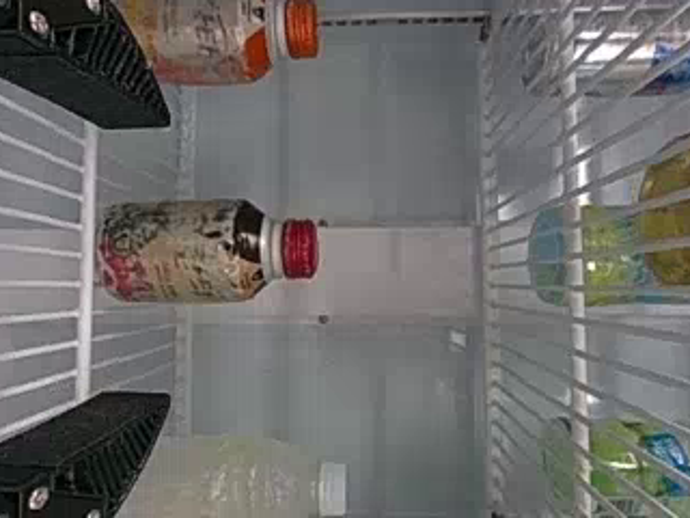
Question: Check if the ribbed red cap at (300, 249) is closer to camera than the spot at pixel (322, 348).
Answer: yes

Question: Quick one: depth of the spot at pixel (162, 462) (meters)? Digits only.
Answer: 0.297

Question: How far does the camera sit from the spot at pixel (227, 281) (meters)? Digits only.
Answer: 0.276

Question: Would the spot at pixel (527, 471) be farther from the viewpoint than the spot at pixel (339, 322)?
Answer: no

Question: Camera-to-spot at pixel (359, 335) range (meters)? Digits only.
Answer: 0.438

